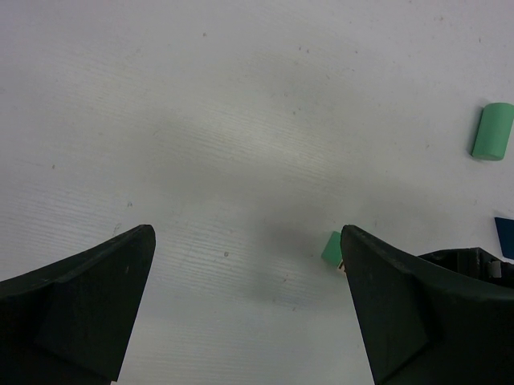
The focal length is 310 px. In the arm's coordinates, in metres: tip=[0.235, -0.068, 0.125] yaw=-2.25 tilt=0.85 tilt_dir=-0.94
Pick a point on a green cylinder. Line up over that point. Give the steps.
Green cylinder: at (492, 131)
Where the gripper would land: (208, 219)
Offset right in the image ~ 0.308 m
Offset up in the image ~ 0.091 m
Image right, in the arm's axes = (cos(yaw), sin(yaw)) = (cos(-2.25), sin(-2.25)) = (-0.628, -0.778)
Image up, in the arm's axes = (-sin(yaw), cos(yaw)) = (0.778, -0.628)
Move = offset right * image right + offset up * image up = 0.308 * (-0.628, -0.778) + 0.091 * (0.778, -0.628) = (-0.123, -0.297) m
New position = tip + move = (0.235, -0.068) + (-0.123, -0.297) = (0.112, -0.365) m
Distance to move = sqrt((-0.123)**2 + (-0.297)**2) = 0.321 m
Lined up before the move (within 0.02 m)? 0.321 >= 0.02, so no
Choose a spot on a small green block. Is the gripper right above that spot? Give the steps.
Small green block: at (332, 245)
Where the gripper would land: (208, 219)
Offset right in the image ~ 0.118 m
Offset up in the image ~ -0.028 m
Image right, in the arm's axes = (cos(yaw), sin(yaw)) = (cos(-2.25), sin(-2.25)) = (-0.628, -0.778)
Image up, in the arm's axes = (-sin(yaw), cos(yaw)) = (0.778, -0.628)
Move = offset right * image right + offset up * image up = 0.118 * (-0.628, -0.778) + (-0.028) * (0.778, -0.628) = (-0.096, -0.074) m
New position = tip + move = (0.235, -0.068) + (-0.096, -0.074) = (0.139, -0.142) m
Distance to move = sqrt((-0.096)**2 + (-0.074)**2) = 0.121 m
Lined up (within 0.02 m)? 0.121 >= 0.02, so no
